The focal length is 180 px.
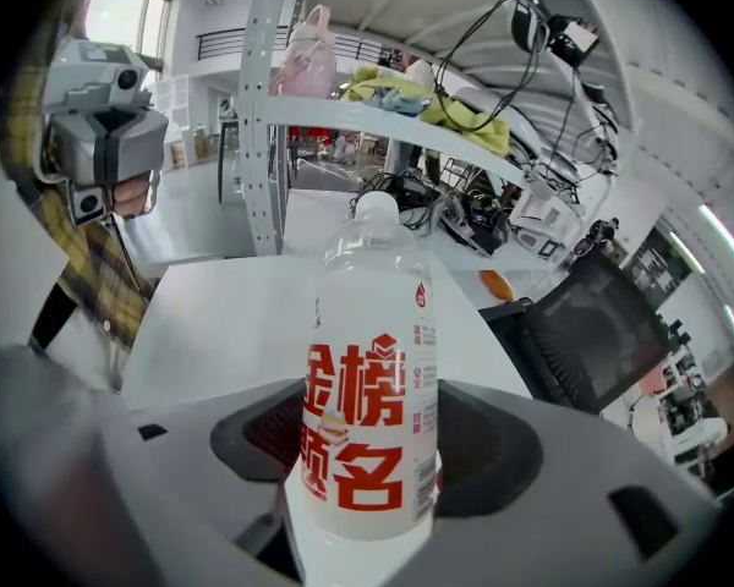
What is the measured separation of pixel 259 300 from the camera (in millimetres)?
278

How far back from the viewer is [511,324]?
683 millimetres

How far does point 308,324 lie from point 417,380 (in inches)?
9.03

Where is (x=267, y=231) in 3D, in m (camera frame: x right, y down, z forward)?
(-0.233, -0.144, 0.390)

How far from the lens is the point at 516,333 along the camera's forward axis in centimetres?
65.6

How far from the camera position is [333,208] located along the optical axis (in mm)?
759

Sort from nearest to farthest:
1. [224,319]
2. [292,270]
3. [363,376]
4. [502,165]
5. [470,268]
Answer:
1. [363,376]
2. [224,319]
3. [292,270]
4. [502,165]
5. [470,268]

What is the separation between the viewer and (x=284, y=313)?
27.2cm

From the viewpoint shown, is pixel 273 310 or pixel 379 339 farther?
pixel 273 310

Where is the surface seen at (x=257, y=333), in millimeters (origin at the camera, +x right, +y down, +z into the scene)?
(-157, 57, 242)

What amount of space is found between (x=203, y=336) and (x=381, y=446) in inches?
11.62

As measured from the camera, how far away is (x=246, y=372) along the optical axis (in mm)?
203

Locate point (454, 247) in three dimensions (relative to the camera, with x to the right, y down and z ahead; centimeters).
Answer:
(39.3, -20.6, 77.1)

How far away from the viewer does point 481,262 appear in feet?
2.545

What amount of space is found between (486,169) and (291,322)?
589mm

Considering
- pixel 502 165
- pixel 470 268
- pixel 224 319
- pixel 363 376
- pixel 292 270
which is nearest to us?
pixel 363 376

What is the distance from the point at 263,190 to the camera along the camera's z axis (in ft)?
1.048

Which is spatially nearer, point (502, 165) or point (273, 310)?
point (273, 310)

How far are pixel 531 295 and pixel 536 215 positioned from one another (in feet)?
2.492

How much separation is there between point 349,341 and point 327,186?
2647 mm

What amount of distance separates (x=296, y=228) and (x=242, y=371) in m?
0.517

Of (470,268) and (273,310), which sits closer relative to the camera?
(273,310)

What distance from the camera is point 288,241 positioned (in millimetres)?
537
